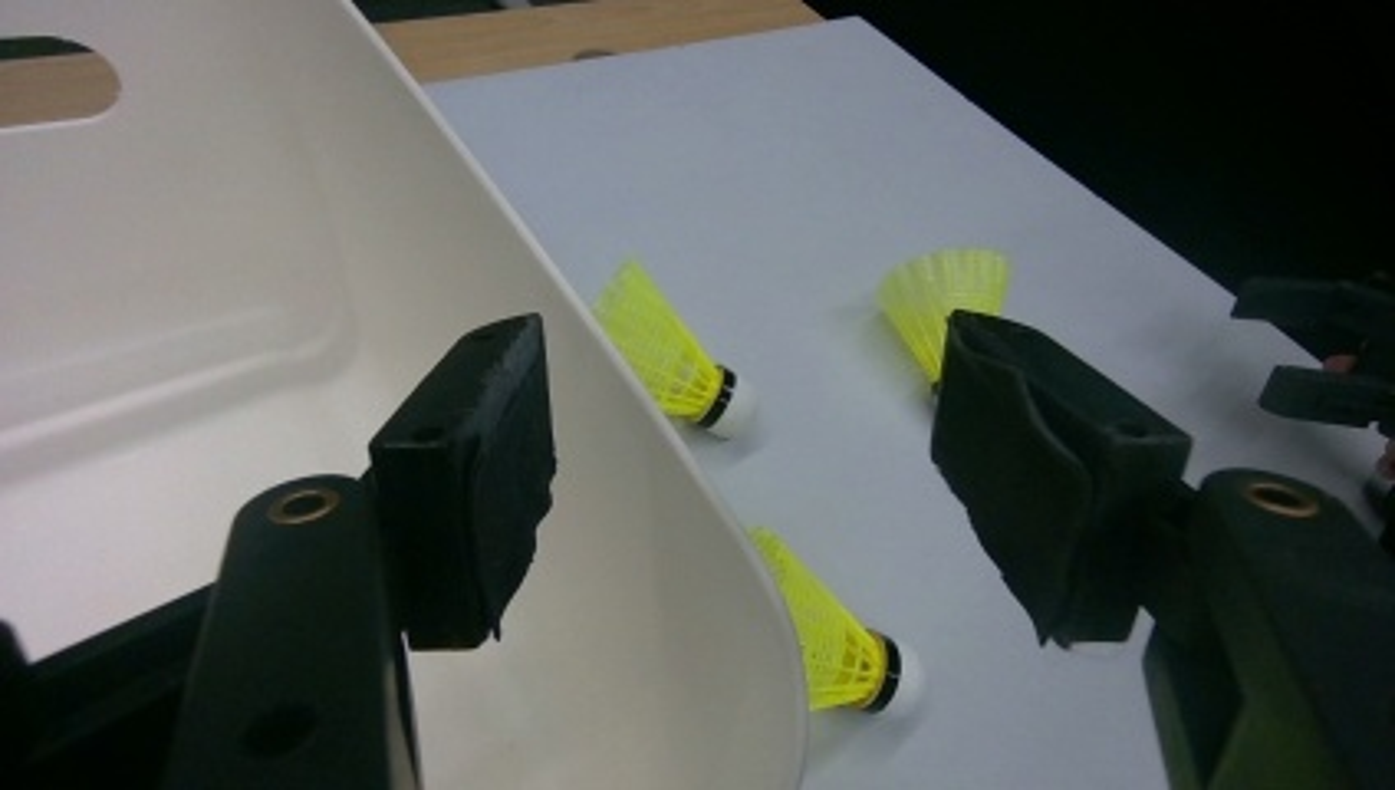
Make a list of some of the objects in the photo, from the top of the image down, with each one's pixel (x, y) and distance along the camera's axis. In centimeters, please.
- white plastic bin: [218, 281], 25.9 cm
- yellow shuttlecock: [919, 297], 33.9 cm
- yellow shuttlecock: [639, 320], 26.4 cm
- yellow shuttlecock: [847, 663], 22.8 cm

